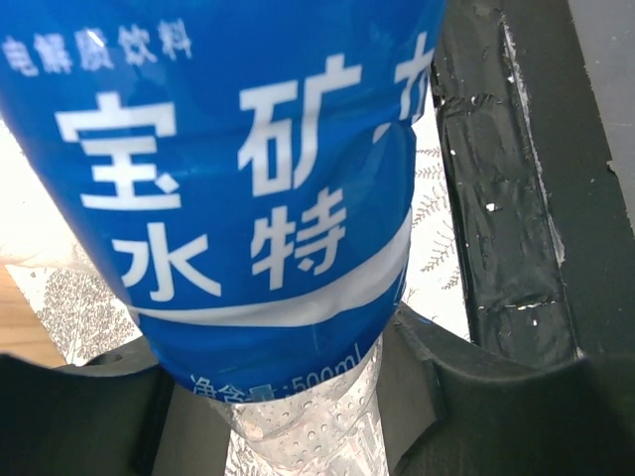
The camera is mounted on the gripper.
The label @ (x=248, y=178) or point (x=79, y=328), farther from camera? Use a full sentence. Ranking the label @ (x=248, y=178) and point (x=79, y=328) by depth, the farther comes out as point (x=79, y=328).
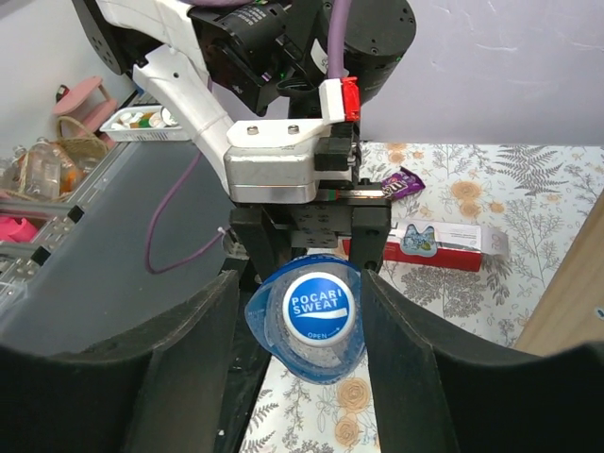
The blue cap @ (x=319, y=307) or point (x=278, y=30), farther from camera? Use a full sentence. Ranking the blue cap @ (x=319, y=307) and point (x=278, y=30) by depth, the farther comes out as point (x=278, y=30).
